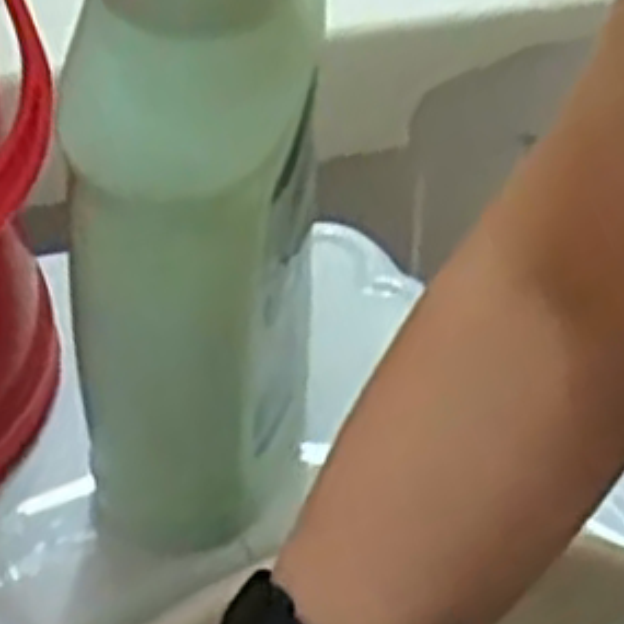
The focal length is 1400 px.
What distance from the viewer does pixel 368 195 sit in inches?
31.12

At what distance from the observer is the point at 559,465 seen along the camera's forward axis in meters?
0.40

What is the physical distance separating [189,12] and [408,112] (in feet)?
1.17

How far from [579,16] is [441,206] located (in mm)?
138

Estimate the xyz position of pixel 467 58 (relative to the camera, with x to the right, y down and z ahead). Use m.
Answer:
(0.084, -0.138, 0.749)

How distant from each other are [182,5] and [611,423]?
0.577 feet

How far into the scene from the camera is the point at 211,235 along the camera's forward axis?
448 millimetres

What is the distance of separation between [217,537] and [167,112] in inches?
8.75

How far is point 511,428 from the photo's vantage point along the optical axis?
1.272ft

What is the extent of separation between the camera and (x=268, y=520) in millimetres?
583

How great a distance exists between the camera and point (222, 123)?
425mm

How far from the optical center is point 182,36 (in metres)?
0.42

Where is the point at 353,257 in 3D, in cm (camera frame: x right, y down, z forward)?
(2.1, -2.7, 68.9)

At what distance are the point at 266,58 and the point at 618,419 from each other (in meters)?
0.15

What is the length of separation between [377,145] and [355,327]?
122 mm

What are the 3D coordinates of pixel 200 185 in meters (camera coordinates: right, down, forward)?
(-0.034, -0.039, 0.430)

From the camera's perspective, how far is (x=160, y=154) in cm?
42.1

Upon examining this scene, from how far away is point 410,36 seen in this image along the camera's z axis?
728 mm
